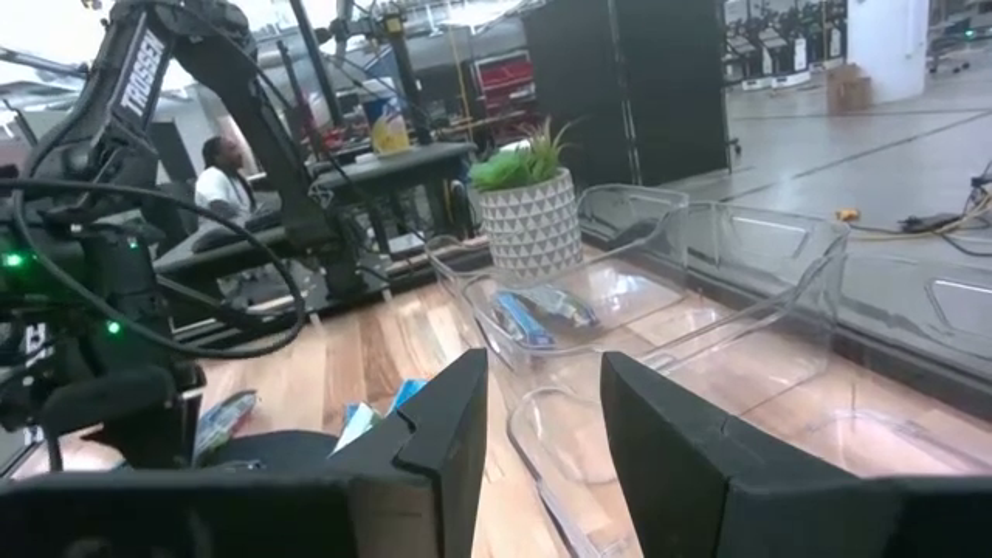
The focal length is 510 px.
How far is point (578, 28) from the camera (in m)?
4.191
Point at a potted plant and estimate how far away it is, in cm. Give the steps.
Position in the image: (521, 180)
Edges: (481, 206), (574, 194)
Size in the image = sqrt((574 - 481)^2 + (206 - 194)^2) = 94 px
Physical size ≈ 12.6 cm
Depth = focal length * physical size / size in the image = 510 * 12.6 / 94 = 68.4 cm
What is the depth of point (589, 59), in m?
4.262
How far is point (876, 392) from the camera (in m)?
0.344
